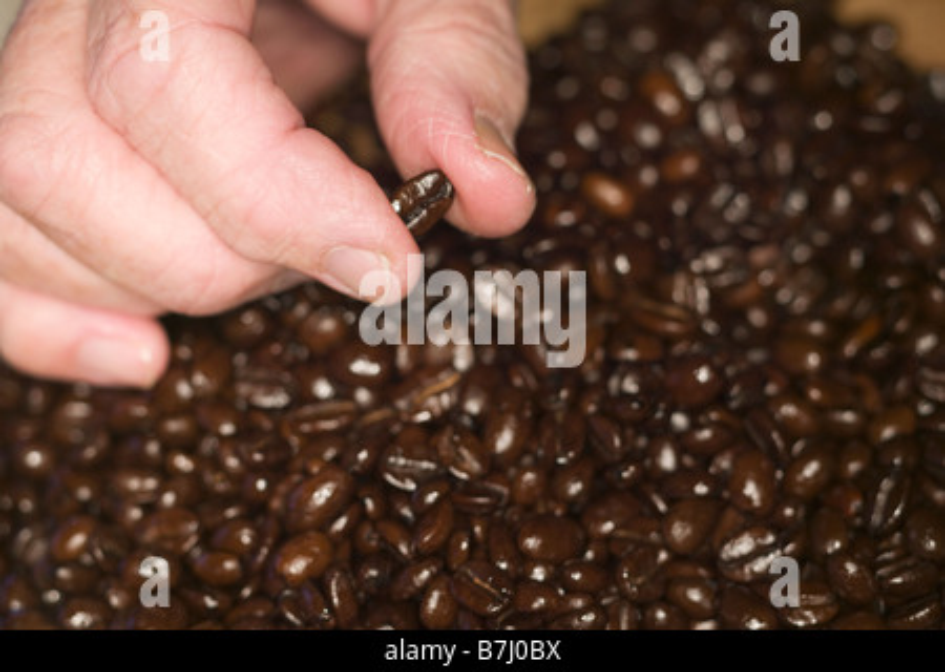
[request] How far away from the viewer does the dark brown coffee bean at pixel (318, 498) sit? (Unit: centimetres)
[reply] 20.4
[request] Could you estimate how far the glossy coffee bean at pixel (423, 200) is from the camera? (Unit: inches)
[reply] 7.8
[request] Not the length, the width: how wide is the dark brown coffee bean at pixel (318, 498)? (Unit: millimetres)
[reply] 7
